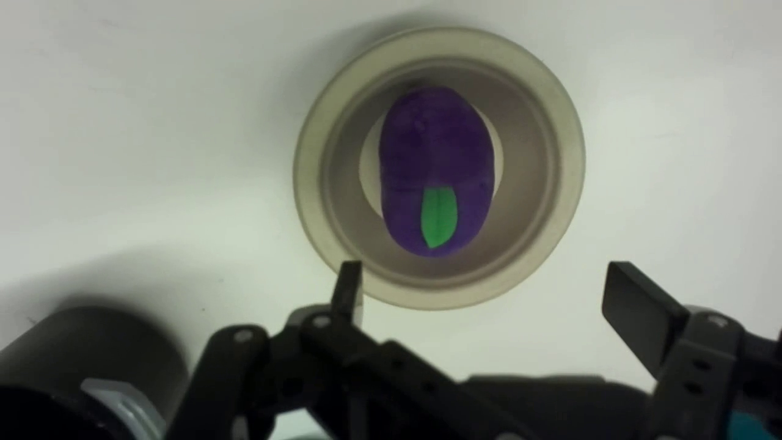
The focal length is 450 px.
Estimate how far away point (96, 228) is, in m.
0.276
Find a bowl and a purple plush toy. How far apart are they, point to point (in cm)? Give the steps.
Bowl: pixel (460, 58), depth ≈ 22.1 cm
Purple plush toy: pixel (435, 141), depth ≈ 20.2 cm
Gap across the image ≈ 4.6 cm
Depth gap = 22.1 − 20.2 = 1.9 cm
Straight-line distance = √(gap across the image² + depth gap²) = √(4.6² + 1.9²) = 5.0 cm
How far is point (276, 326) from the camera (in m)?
0.310
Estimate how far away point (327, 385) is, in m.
0.115
